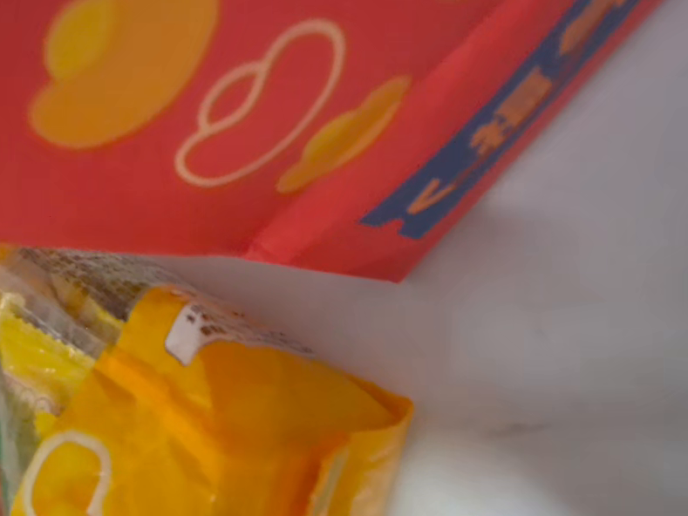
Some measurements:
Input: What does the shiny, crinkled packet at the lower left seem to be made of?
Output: Thin plastic film
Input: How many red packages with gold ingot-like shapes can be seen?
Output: There is one.
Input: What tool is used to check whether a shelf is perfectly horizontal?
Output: A spirit level
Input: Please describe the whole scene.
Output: A red package printed with gold ingot-like shapes and a dark blue strip fills the upper left. Below it are shiny yellow-orange wrappers and some clear plastic. They rest on a pale, mostly plain surface, and the picture is slightly blurry.
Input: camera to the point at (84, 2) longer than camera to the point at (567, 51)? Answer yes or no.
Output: No.
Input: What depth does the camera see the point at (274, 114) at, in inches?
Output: 2.8
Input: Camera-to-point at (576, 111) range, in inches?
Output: 5.2
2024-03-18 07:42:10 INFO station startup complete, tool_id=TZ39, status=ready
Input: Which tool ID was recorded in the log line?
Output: TZ39
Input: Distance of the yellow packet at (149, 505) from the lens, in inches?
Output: 3.8
